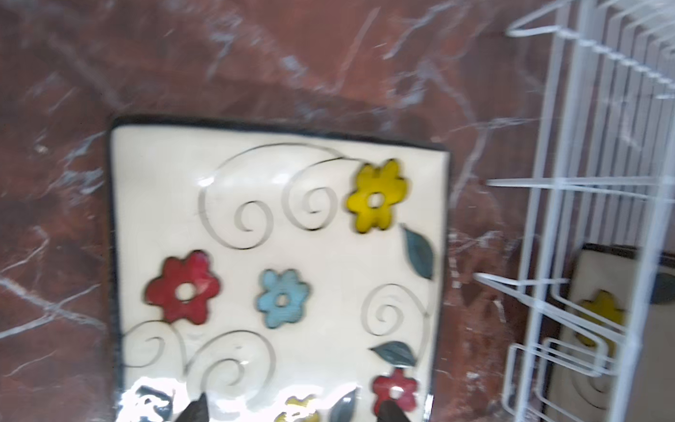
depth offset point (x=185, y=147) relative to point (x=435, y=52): -9.9 centimetres
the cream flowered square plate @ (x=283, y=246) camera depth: 18.8 centimetres
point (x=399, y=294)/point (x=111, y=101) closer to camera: point (x=111, y=101)
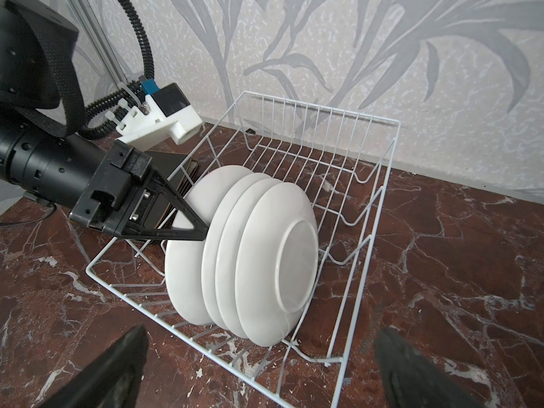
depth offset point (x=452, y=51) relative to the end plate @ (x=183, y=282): 15.4 centimetres
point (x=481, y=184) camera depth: 52.2 centimetres
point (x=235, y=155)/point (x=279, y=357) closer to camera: point (x=279, y=357)
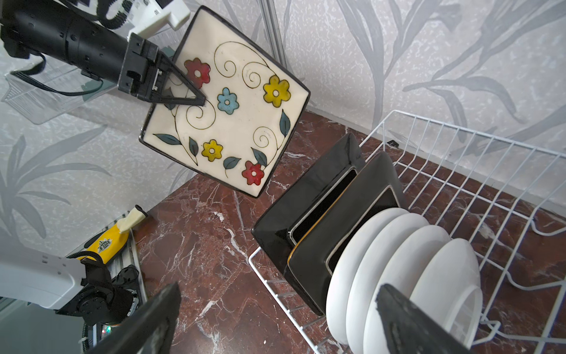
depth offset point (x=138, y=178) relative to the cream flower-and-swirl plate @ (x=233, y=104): 32.3 centimetres
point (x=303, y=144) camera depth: 64.7 centimetres
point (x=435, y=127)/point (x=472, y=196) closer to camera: point (x=472, y=196)
